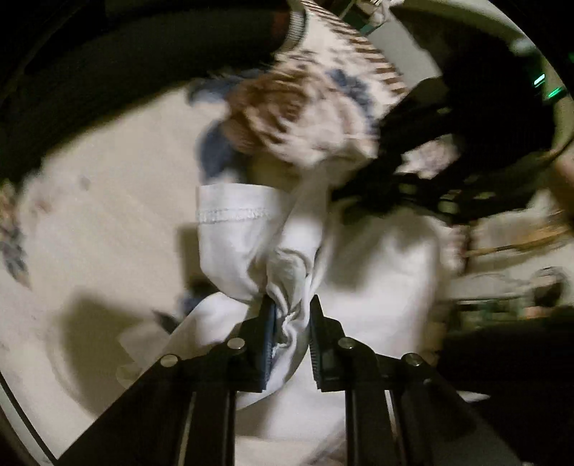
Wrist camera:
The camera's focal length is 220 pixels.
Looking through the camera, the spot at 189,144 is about 179 millimetres away.
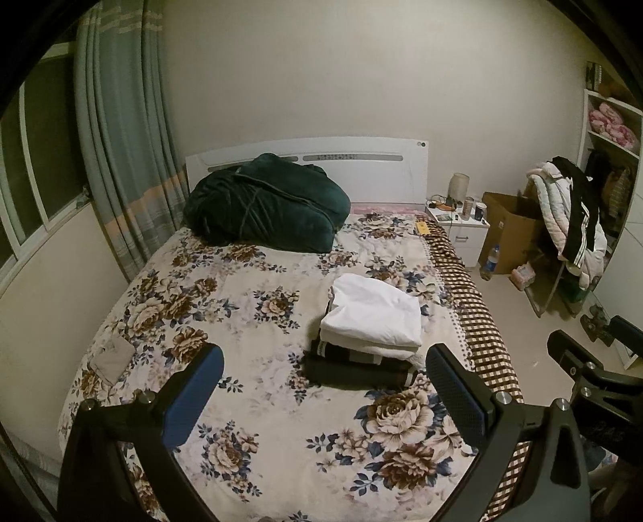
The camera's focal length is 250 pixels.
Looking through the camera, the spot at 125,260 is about 1157 millimetres away.
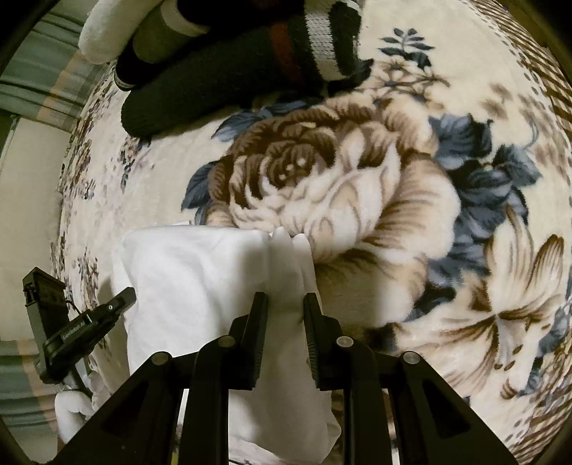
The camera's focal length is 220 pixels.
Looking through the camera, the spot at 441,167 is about 107 millimetres away.
